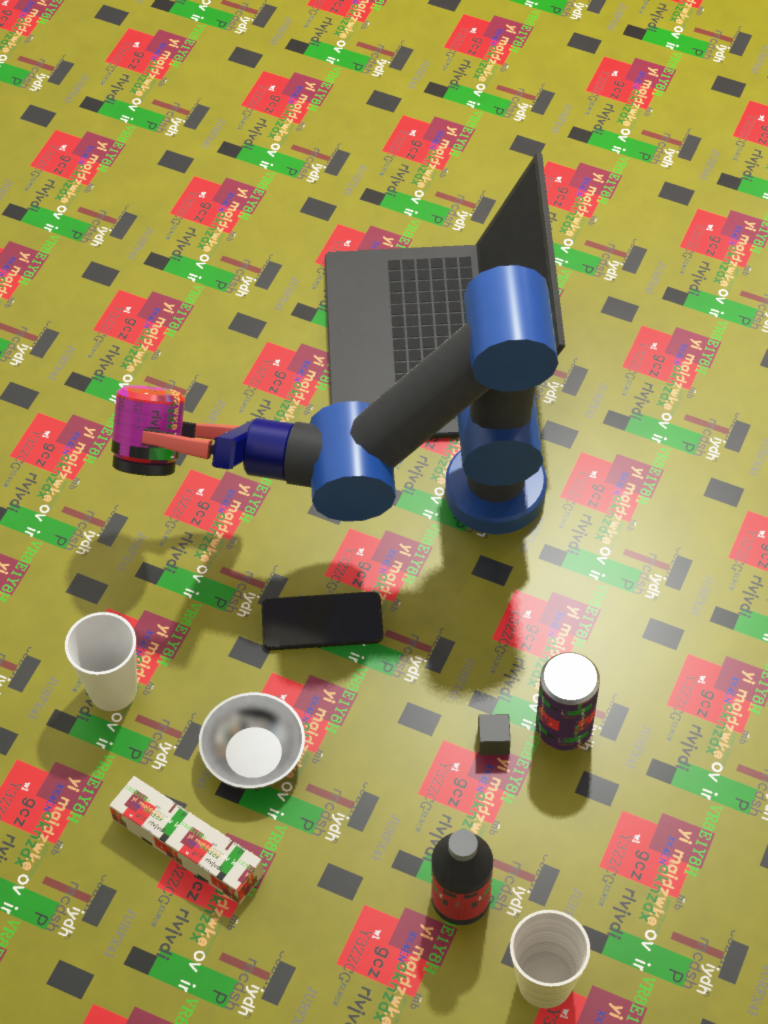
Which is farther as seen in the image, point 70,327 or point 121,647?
point 70,327

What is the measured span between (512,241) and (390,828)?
0.790m

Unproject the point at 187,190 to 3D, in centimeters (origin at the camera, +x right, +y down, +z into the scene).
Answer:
(-27.1, -44.3, 281.4)

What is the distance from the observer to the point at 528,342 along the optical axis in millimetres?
2195

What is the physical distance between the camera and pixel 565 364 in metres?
2.641

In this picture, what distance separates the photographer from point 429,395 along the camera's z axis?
2.260 m

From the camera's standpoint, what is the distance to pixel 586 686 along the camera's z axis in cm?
224.8

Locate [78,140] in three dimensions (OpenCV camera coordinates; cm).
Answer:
(-42.9, -52.2, 286.8)

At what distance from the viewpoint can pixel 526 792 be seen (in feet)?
7.590

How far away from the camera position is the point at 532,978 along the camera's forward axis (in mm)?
2191

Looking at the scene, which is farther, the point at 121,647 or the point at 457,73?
the point at 457,73

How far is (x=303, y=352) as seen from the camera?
2658 millimetres

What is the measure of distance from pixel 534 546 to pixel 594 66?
819mm

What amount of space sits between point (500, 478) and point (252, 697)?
1.279 feet

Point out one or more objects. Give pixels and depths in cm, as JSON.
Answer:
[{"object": "cup", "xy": [102, 653], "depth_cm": 237.5}, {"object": "cube", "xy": [494, 734], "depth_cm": 231.5}]

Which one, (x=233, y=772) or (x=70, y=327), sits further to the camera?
(x=70, y=327)

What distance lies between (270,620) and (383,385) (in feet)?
1.209

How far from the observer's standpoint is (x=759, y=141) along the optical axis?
112.04 inches
